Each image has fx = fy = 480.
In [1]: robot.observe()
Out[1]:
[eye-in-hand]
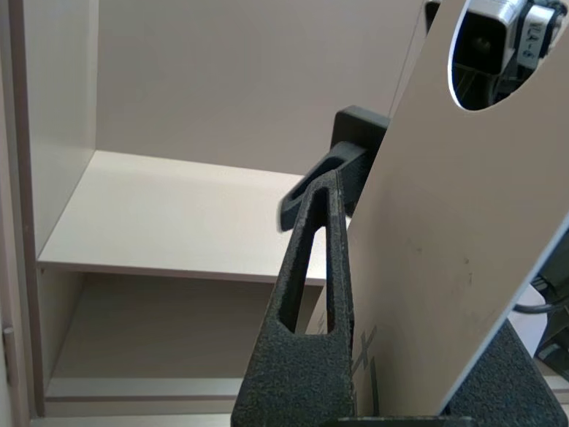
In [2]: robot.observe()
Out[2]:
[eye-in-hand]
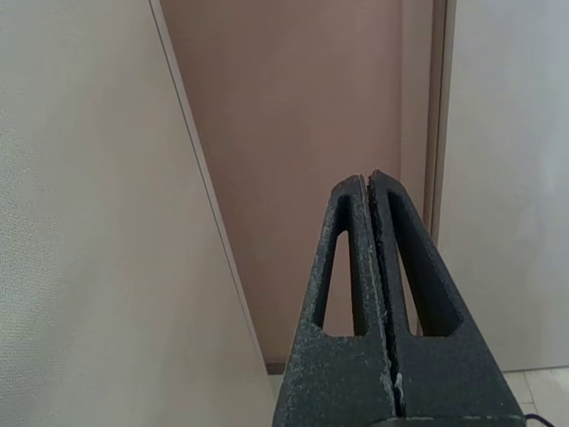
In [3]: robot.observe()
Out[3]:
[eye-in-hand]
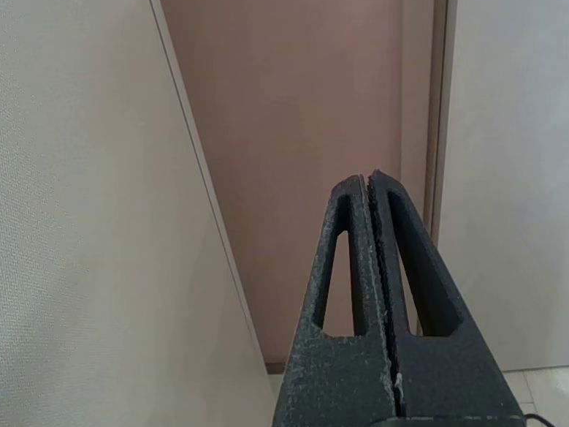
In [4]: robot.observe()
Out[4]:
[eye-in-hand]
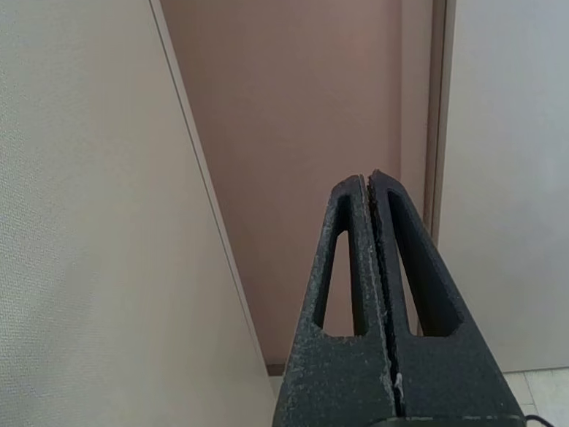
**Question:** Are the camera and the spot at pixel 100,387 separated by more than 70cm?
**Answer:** no

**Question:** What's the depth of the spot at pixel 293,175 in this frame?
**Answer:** about 70.7cm

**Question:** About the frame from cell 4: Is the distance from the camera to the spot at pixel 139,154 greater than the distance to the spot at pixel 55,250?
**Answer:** yes

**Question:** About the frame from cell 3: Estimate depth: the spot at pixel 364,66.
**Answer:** about 58.8cm

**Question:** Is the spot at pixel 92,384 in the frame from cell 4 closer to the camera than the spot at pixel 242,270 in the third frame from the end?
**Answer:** yes

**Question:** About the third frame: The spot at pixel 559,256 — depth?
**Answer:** about 69.1cm

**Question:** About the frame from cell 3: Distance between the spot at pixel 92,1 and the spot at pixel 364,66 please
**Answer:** about 33.3cm

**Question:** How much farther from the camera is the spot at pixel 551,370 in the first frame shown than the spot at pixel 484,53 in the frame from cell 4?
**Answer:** 73.5cm

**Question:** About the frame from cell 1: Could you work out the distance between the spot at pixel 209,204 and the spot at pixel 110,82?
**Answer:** about 36.9cm

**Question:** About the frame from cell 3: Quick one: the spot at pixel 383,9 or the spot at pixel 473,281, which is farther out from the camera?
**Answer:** the spot at pixel 473,281

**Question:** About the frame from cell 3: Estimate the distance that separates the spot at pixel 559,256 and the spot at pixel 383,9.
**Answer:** about 45.2cm

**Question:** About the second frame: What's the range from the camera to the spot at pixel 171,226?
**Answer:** about 47.9cm

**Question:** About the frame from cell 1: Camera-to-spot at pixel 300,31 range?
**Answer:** about 113.1cm

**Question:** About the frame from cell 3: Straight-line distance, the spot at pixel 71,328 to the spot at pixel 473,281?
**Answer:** about 61.5cm

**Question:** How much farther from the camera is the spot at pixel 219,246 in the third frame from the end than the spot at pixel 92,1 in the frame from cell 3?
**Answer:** 28.3cm

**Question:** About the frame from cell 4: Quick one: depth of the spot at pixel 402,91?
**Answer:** about 59.2cm

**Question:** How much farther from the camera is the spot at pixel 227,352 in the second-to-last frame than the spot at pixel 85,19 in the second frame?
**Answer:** 29.2cm

